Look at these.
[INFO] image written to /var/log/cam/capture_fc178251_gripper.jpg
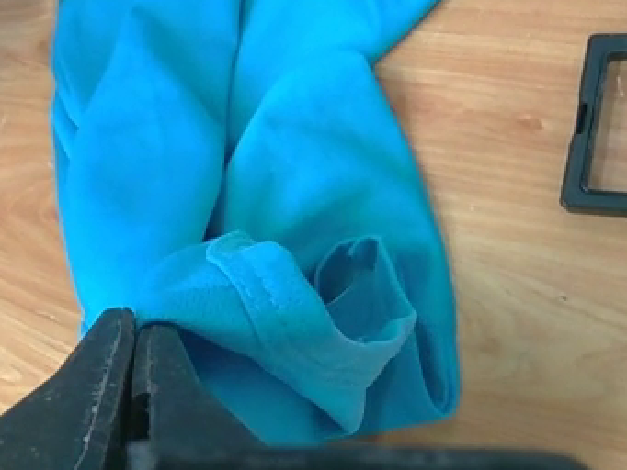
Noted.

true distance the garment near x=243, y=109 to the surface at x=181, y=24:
5.3 centimetres
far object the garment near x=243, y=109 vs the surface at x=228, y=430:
the garment near x=243, y=109
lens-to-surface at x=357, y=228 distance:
32.6 centimetres
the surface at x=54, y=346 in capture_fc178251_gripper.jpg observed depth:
40.2 centimetres
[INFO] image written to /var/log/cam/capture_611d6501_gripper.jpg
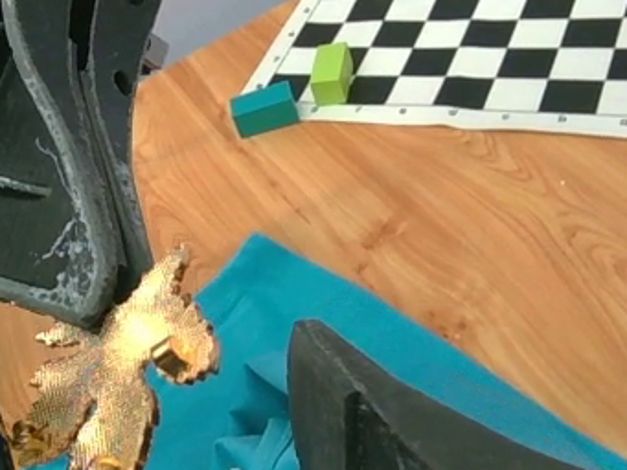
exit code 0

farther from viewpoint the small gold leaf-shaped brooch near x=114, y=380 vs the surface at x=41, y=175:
the surface at x=41, y=175
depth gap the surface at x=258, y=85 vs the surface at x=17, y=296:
53.9 centimetres
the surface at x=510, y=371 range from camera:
45.7 centimetres
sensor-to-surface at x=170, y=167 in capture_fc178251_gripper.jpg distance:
32.7 centimetres
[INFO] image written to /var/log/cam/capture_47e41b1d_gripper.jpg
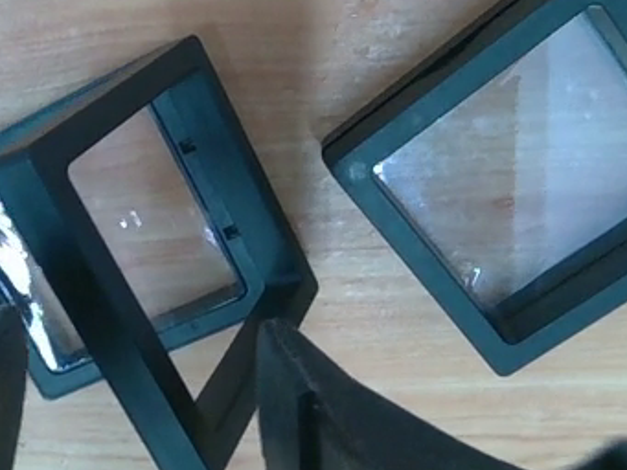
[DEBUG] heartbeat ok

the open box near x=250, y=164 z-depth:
18.5 centimetres
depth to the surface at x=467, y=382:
22.1 centimetres
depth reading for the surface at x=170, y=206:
19.7 centimetres
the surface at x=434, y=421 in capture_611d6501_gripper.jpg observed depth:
9.6 centimetres
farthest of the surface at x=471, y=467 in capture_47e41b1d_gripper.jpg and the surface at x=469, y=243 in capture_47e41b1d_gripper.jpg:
the surface at x=469, y=243 in capture_47e41b1d_gripper.jpg
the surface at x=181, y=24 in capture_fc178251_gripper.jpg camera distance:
37.9 centimetres
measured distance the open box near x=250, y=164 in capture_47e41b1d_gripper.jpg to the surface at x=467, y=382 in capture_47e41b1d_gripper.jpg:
8.6 centimetres
